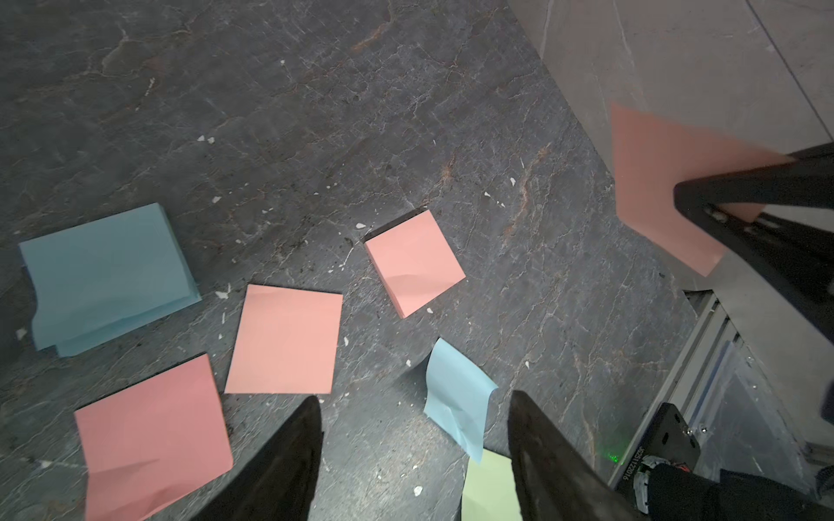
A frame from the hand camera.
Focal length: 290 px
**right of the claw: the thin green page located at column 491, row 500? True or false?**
true

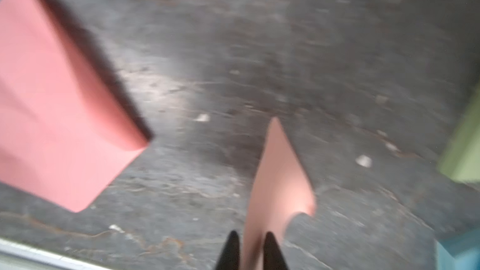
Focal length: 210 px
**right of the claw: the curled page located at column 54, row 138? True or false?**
false

